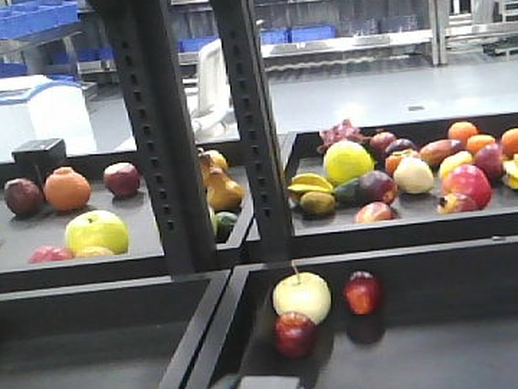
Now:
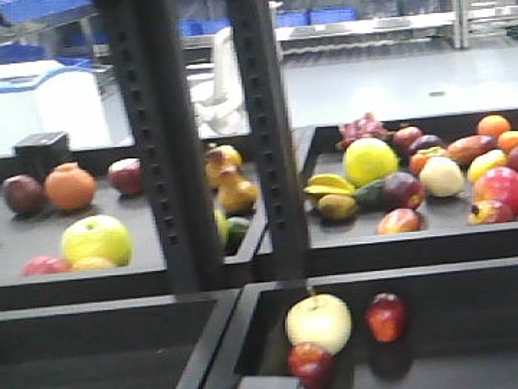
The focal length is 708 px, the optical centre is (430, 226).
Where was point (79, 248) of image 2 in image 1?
[81, 239]
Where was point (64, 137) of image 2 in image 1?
[60, 143]
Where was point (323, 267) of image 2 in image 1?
[305, 251]
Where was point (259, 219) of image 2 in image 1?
[247, 211]
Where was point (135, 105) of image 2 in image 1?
[136, 105]
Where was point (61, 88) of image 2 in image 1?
[51, 101]
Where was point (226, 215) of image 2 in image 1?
[215, 211]
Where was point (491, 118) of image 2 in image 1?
[460, 124]
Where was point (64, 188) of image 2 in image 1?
[62, 189]
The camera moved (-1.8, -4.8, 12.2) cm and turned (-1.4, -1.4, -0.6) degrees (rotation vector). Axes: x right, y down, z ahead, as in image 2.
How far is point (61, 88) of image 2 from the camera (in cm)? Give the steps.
Same point in image 1: (51, 101)
Lens distortion: small
Without the rotation = (51, 101) rotated by (1.4, 1.4, 0.6) degrees = (73, 81)
Disparity in x = 73 - 61 = 12 px
Pixels from centre = 73 - 430 = -357 px
Depth = (focal length × move right - pixels from centre × move ahead) / disparity = (708 × (-1.8) - (-357) × 12.2) / 12 = (-1274.4 - (-4355.4)) / 12 = 3081 / 12 = 256.8 cm
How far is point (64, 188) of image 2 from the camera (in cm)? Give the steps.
Same point in image 1: (62, 189)
Lens distortion: small
Without the rotation = (62, 189) rotated by (1.4, 1.4, 0.6) degrees = (84, 168)
Disparity in x = 84 - 64 = 20 px
Pixels from centre = 84 - 430 = -346 px
Depth = (focal length × move right - pixels from centre × move ahead) / disparity = (708 × (-1.8) - (-346) × 12.2) / 20 = (-1274.4 - (-4221.2)) / 20 = 2946.8 / 20 = 147.3 cm
